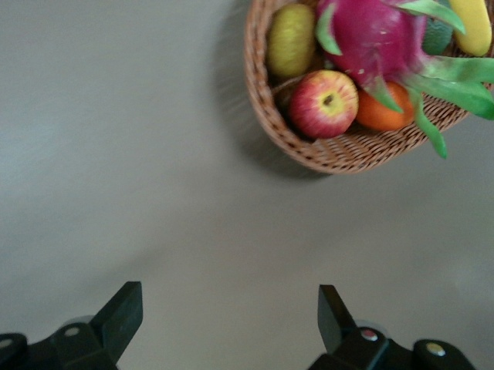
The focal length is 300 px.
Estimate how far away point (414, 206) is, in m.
0.46
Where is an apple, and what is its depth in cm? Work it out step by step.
Position in the image: (323, 108)
Endpoints: (289, 104), (357, 104)
Size in the image = 357 - 289 = 68 px
Physical size ~ 6.9 cm
Distance = focal length * physical size / size in the image = 300 * 6.9 / 68 = 30.4 cm
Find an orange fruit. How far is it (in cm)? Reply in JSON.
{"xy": [374, 116], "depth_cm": 32.6}
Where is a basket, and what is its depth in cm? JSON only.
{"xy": [360, 149], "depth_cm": 35.2}
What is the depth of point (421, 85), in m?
0.29
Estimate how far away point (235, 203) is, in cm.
37.5
